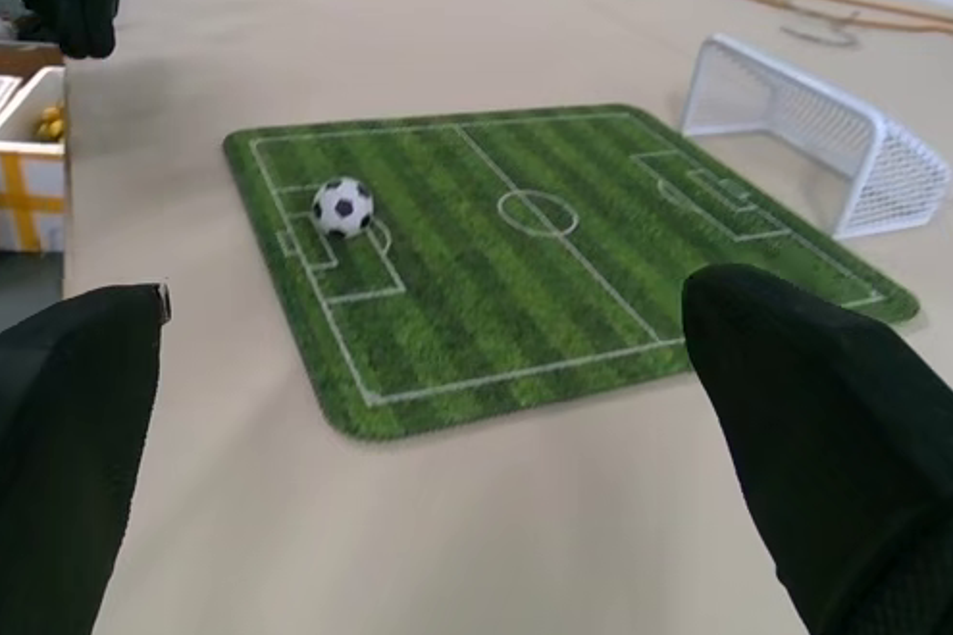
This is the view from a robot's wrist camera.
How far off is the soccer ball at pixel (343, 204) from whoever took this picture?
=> Roughly 11.1 inches from the viewpoint.
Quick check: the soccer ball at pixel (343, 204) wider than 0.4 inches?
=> Yes
